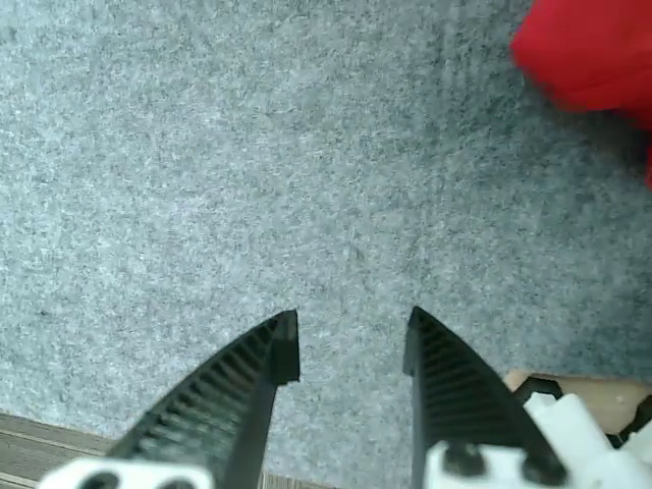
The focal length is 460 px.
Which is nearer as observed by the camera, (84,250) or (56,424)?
(84,250)

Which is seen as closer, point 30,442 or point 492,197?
point 492,197

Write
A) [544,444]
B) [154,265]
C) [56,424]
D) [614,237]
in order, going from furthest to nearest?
[56,424], [154,265], [614,237], [544,444]

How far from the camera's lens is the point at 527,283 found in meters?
0.218

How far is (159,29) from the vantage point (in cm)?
22.7

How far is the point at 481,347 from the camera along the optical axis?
8.94 inches

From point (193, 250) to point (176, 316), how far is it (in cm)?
4.1

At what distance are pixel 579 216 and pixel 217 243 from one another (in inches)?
6.96

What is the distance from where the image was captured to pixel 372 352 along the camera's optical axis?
24.2 cm

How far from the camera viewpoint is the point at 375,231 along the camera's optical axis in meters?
0.228

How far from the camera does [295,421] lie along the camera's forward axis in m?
0.261

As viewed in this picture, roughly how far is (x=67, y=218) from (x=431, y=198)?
20.1 cm

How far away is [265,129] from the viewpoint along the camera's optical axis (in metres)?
0.228

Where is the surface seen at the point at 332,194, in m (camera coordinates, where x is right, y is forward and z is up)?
(0.004, 0.228, 0.025)

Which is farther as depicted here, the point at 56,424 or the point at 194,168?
the point at 56,424

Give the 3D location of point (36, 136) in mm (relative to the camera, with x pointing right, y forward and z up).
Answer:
(-159, 254, 60)

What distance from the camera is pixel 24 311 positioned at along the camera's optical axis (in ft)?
0.925

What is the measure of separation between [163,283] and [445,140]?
16.9 centimetres

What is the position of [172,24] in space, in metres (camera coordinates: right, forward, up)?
(-0.074, 0.226, 0.108)

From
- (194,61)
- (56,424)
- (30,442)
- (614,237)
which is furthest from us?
(30,442)

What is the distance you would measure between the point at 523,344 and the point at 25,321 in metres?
0.286

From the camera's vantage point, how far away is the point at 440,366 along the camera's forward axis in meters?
0.105

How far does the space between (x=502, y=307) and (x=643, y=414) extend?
0.283 feet
